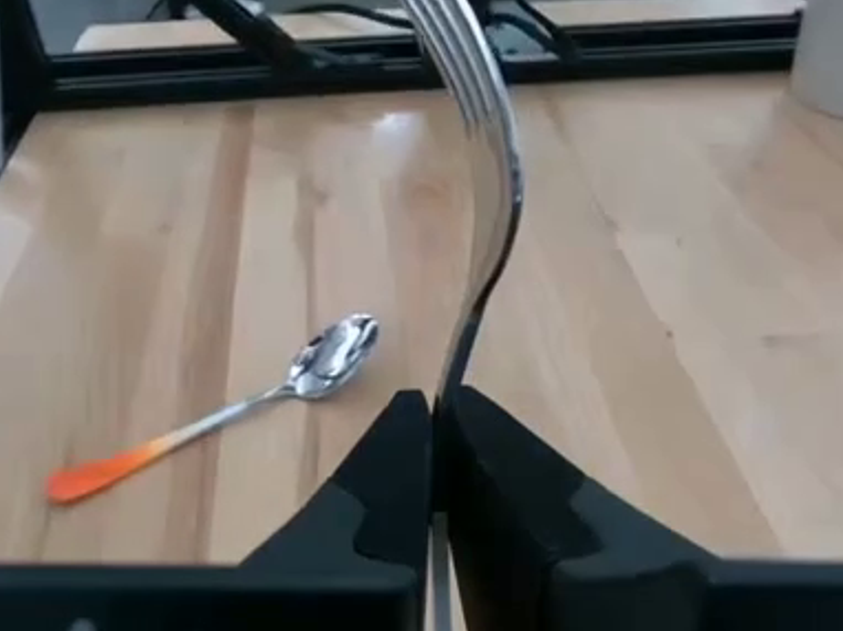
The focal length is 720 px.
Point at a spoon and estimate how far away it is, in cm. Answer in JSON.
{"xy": [325, 365], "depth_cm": 35.1}
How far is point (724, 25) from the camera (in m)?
0.613
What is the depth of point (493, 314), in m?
0.387
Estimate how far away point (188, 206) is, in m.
0.473
